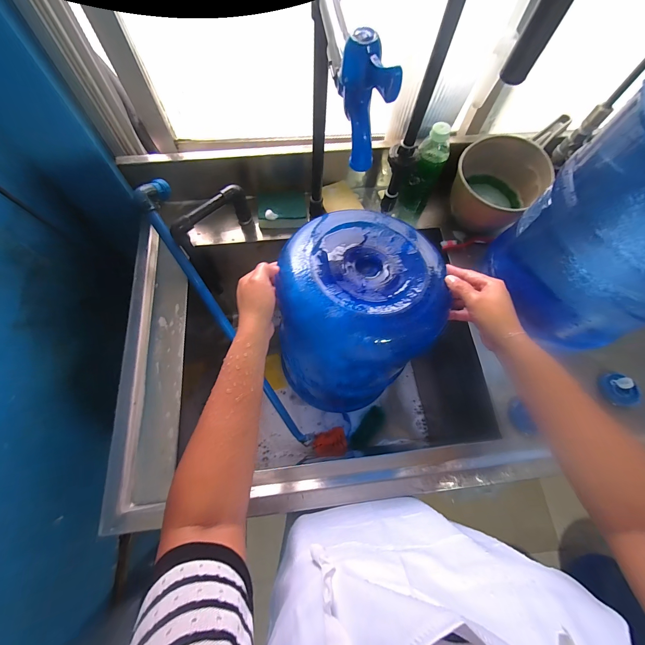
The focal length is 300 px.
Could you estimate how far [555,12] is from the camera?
0.199m

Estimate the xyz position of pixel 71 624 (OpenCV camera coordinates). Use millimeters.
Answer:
(-497, 599, 602)

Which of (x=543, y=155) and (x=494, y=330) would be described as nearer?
(x=494, y=330)

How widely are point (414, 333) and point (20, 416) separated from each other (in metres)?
0.684

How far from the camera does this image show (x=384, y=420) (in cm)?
83.1

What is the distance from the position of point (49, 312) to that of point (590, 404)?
87.3 cm

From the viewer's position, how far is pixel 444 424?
81.9 cm

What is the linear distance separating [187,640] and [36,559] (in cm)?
61.8

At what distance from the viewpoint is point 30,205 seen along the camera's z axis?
56.1 centimetres

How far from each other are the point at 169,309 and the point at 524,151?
2.454ft

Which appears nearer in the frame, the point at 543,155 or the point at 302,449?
the point at 543,155

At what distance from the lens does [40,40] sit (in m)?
0.434

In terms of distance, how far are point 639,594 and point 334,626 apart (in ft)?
0.997

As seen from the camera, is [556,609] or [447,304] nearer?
[556,609]

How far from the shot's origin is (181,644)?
7.53 inches

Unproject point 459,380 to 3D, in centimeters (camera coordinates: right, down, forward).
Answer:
(34.4, 14.5, 76.5)

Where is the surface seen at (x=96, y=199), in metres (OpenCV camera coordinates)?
(-0.505, -0.274, 0.680)

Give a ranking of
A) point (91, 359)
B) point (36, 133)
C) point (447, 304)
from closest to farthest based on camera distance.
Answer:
point (447, 304)
point (36, 133)
point (91, 359)

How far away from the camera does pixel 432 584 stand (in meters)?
0.233

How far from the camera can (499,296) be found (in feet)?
1.287

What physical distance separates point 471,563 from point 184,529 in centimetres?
25.5

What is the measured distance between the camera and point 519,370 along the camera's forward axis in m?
0.374

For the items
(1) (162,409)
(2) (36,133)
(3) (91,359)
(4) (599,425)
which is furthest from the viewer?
(3) (91,359)
